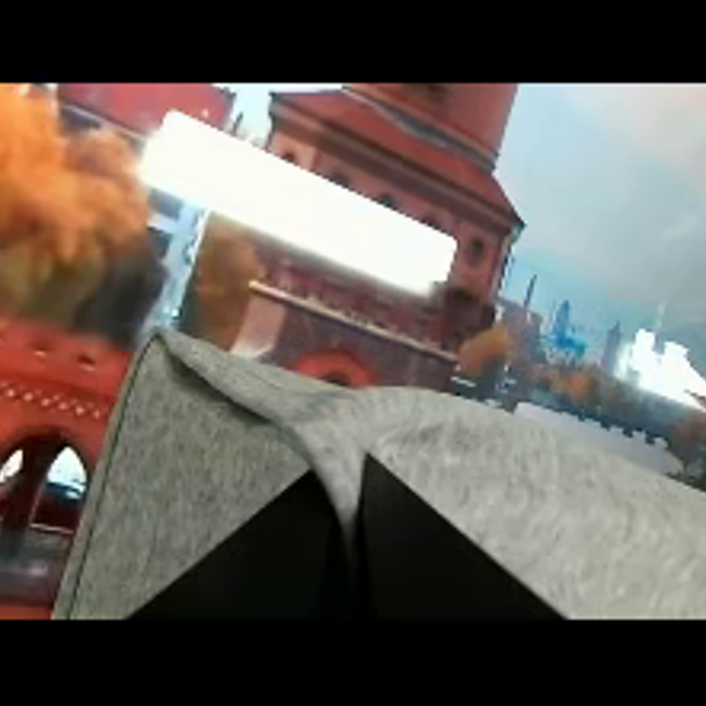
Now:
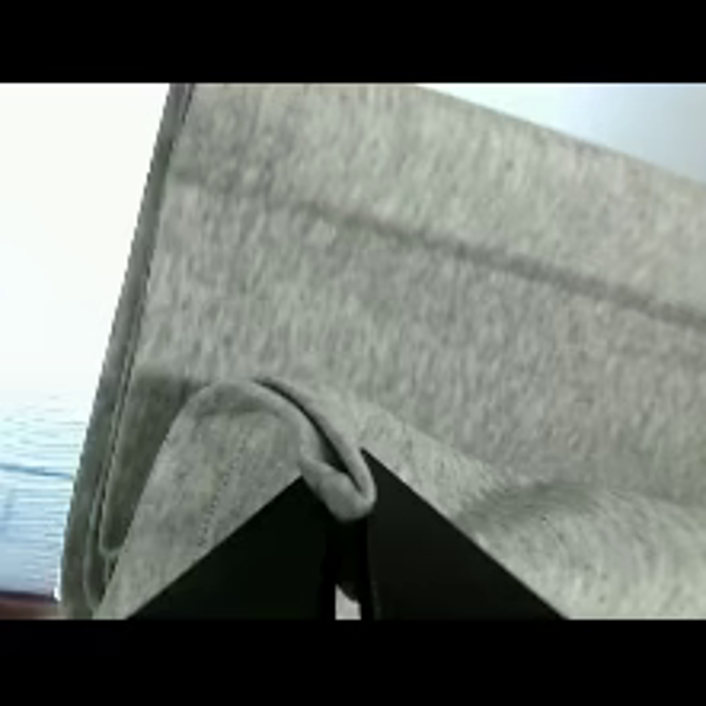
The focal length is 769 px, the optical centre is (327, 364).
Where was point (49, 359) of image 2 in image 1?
out of view
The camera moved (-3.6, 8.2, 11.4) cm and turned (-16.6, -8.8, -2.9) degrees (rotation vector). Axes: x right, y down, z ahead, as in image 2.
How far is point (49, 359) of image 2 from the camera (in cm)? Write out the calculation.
In image 1: out of view, so can't triangulate
Depth ≈ 20.6 cm
